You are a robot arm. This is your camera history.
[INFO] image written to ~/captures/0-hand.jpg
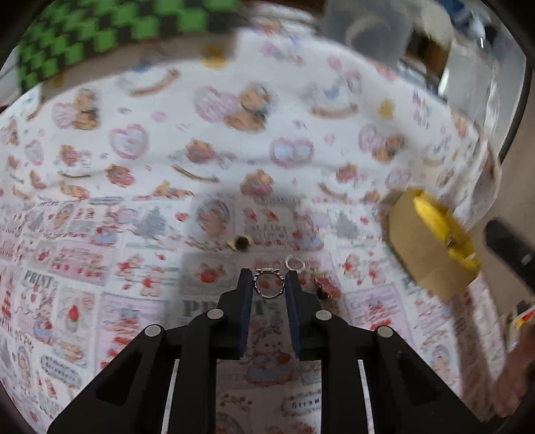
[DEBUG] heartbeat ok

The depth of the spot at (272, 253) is 15.3 cm.
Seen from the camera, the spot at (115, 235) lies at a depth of 13.7 cm.
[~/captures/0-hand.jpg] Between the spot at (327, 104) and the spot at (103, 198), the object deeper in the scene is the spot at (103, 198).
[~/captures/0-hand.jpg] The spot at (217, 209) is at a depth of 17.2 cm.
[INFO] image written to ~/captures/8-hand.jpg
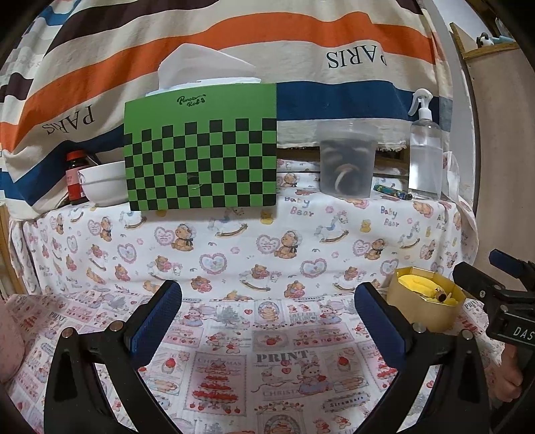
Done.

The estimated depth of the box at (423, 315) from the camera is 16.9 cm.
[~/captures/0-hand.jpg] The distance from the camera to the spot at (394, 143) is 15.2 cm.
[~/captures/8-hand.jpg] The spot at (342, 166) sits 25.0 cm from the camera.
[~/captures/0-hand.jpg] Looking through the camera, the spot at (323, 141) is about 15.2 cm away.
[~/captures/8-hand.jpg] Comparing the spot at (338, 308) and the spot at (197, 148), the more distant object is the spot at (338, 308).
